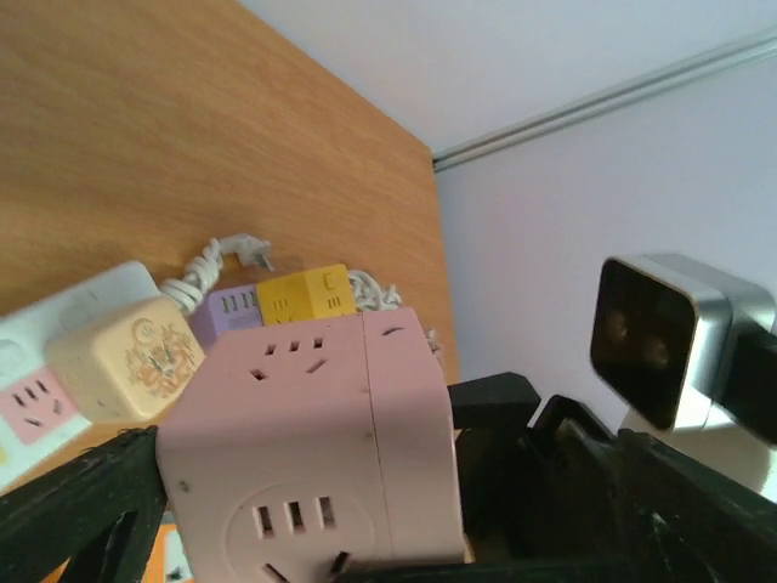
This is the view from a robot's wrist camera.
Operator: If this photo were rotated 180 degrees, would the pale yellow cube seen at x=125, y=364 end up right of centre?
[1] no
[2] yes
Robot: 2
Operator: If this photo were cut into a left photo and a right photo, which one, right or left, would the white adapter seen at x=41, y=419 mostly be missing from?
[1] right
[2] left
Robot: 1
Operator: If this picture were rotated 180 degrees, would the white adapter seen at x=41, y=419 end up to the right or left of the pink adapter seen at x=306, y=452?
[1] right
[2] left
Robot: 1
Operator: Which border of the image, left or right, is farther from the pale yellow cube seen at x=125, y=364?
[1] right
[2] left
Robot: 1
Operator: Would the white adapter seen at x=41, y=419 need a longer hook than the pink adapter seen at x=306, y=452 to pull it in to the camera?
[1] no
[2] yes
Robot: 2
